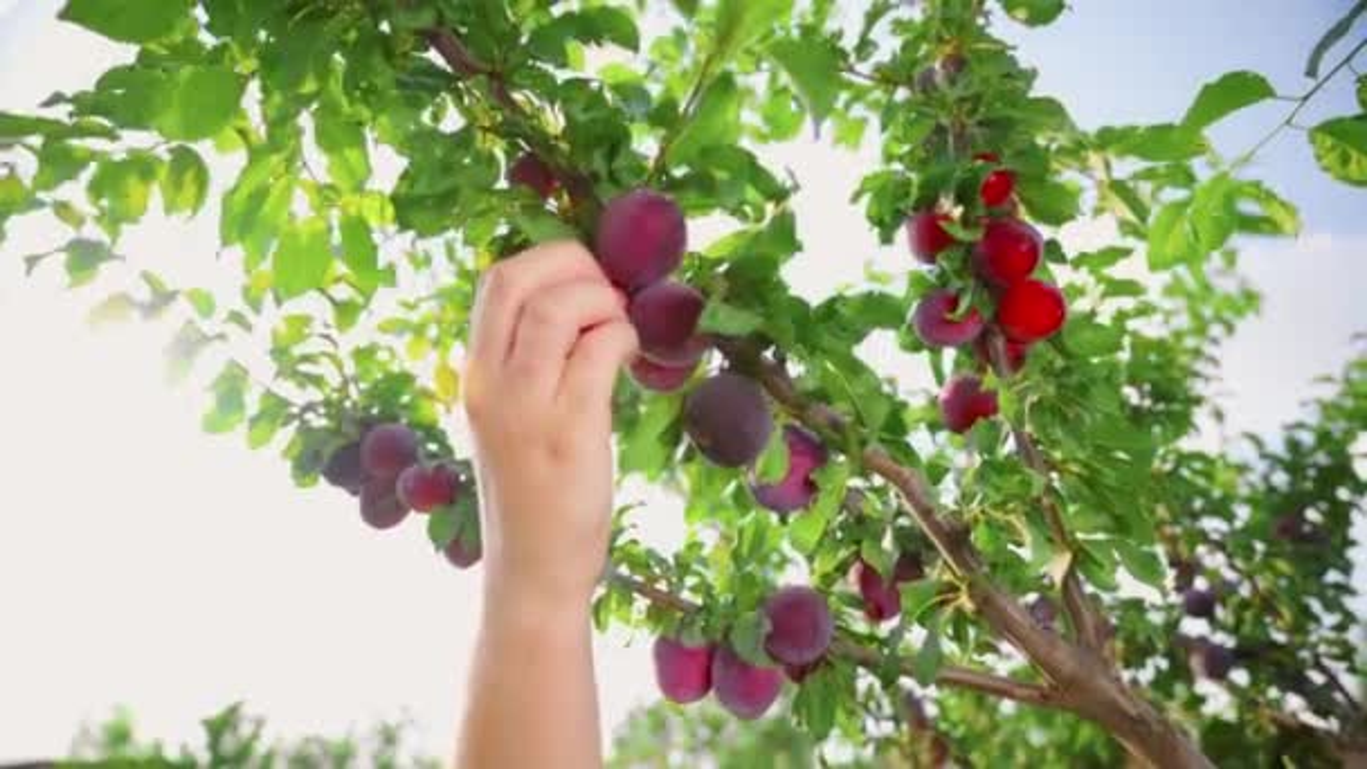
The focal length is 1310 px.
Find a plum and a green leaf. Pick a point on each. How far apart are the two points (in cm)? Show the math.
Plum: pixel (641, 239), depth ~ 44.2 cm
Green leaf: pixel (1154, 142), depth ~ 51.7 cm
Difference in the image plane ~ 20.5 cm
Depth difference = 51.7 - 44.2 = 7.5 cm
Straight-line distance = sqrt(difference in the image plane**2 + depth difference**2) = sqrt(20.5**2 + 7.5**2) = 21.8 cm
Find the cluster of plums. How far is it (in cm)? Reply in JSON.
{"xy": [999, 279], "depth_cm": 59.4}
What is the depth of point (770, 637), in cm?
65.5
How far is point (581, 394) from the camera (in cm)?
36.6
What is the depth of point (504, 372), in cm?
36.9
